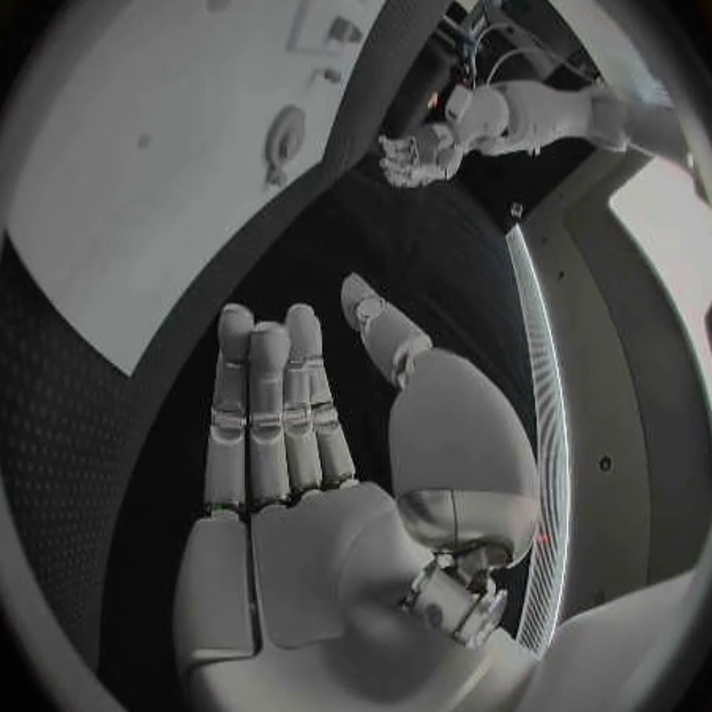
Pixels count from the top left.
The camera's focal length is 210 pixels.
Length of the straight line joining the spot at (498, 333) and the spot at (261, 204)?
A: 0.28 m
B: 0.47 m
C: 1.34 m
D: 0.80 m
C
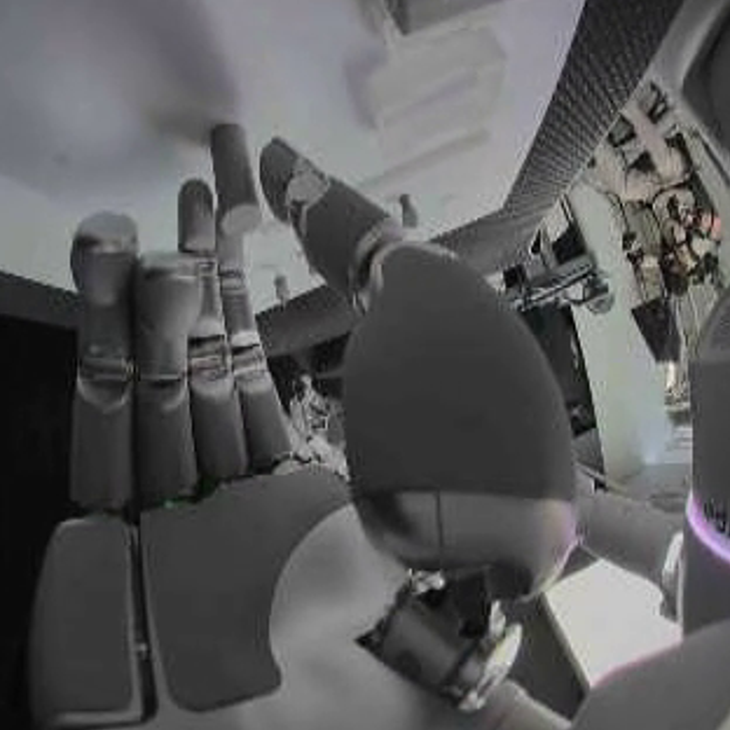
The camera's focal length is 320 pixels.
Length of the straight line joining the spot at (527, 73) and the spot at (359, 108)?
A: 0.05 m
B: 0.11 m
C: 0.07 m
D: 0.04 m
B
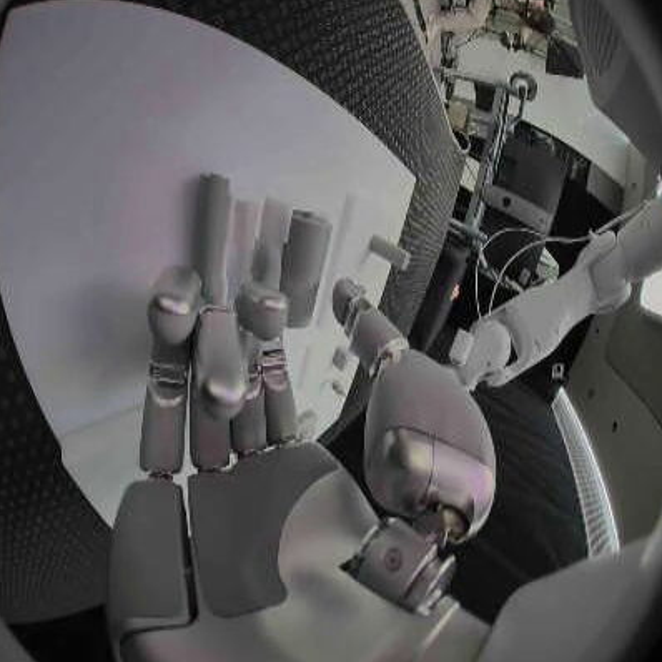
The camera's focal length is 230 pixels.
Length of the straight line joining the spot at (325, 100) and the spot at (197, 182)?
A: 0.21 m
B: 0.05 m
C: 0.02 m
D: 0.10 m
D
